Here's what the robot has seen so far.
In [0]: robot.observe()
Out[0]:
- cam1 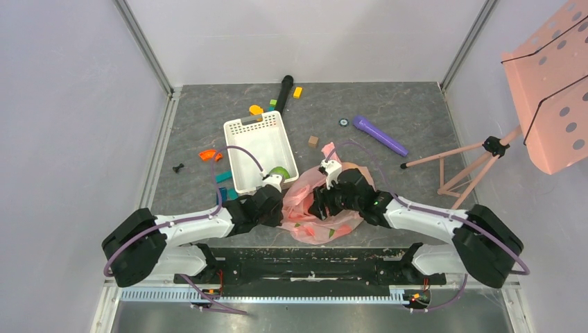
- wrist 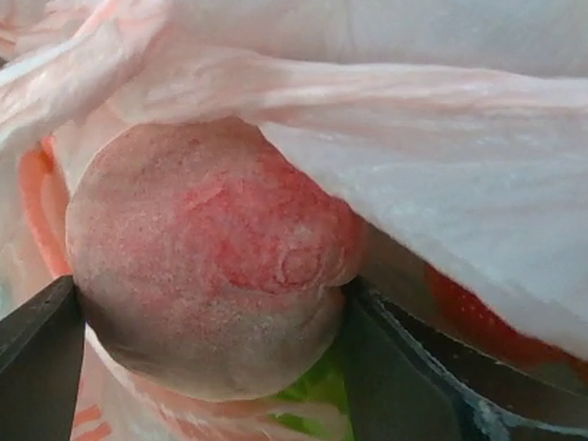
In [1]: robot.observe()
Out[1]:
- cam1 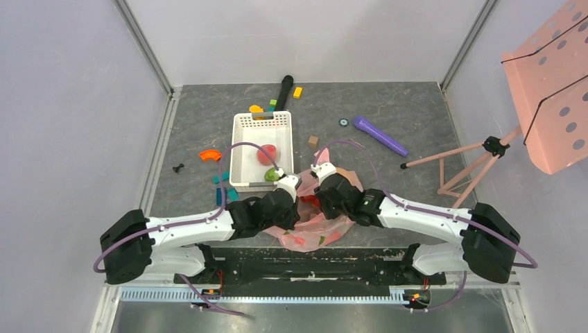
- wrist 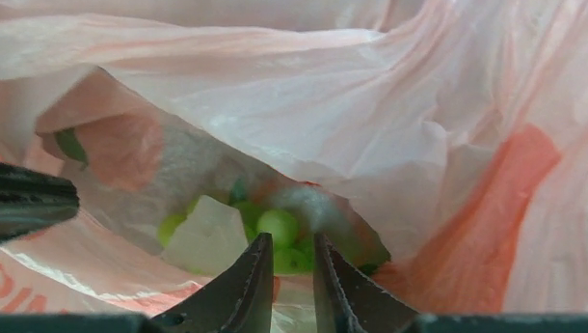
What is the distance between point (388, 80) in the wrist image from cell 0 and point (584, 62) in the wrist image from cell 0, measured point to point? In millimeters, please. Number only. 72
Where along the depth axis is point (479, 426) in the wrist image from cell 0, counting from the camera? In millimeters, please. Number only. 73
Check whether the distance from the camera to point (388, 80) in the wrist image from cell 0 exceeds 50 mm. Yes.
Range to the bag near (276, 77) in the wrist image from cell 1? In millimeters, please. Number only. 170
